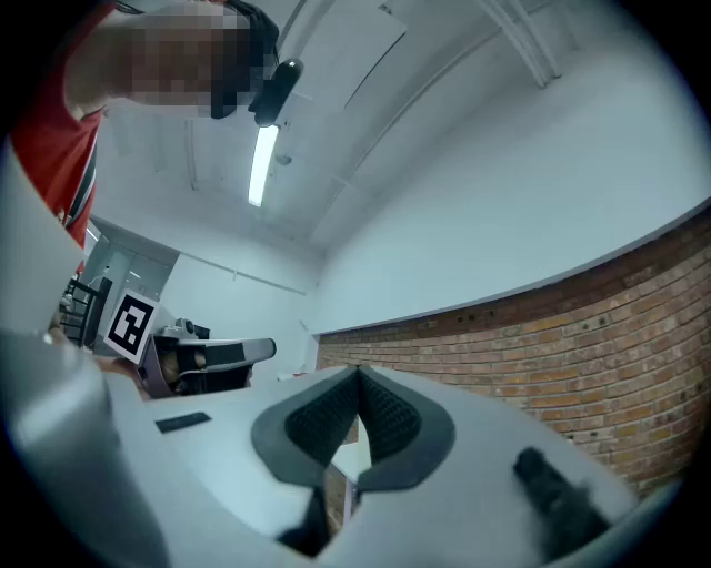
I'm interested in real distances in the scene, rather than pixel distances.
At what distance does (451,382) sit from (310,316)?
2500 millimetres

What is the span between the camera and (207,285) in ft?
6.806

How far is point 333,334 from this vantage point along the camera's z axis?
7.612 feet

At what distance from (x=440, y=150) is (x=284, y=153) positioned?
172.0 cm

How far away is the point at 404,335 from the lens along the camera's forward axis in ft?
4.170

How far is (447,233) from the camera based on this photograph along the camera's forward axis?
3.447ft

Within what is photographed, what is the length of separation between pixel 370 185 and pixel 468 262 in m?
1.763

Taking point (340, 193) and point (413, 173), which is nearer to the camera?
point (413, 173)

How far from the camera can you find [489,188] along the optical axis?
32.53 inches

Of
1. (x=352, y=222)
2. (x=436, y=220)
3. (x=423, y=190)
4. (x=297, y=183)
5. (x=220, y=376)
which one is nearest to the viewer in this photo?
(x=220, y=376)

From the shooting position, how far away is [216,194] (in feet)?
8.060

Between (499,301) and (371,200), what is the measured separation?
2.041 m

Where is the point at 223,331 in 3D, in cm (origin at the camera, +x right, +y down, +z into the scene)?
(-198.0, 69.3, 204.1)

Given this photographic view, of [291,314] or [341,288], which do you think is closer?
[341,288]

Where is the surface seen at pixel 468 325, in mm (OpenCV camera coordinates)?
(653, 247, 881)

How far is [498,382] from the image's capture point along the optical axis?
62.8 cm

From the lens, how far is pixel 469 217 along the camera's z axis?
922mm

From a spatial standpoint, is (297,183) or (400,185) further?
(297,183)

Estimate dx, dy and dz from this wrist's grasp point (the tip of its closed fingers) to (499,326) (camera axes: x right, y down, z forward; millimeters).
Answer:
(757, 174, 620)

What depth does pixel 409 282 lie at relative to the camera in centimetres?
122.7

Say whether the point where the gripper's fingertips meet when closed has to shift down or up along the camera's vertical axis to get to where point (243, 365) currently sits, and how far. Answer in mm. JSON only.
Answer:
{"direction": "down", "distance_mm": 34}

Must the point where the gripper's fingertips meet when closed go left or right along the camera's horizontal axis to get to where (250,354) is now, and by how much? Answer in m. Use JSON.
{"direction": "left", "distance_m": 0.105}

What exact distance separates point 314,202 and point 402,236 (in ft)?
5.665

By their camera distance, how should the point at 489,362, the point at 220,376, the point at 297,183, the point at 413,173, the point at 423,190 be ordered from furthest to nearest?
1. the point at 297,183
2. the point at 413,173
3. the point at 423,190
4. the point at 489,362
5. the point at 220,376

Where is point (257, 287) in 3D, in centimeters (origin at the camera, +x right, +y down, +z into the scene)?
(-168.0, 6.1, 254.7)

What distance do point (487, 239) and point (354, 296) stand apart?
1.363 metres

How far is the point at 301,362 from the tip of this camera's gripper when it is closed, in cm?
286.9
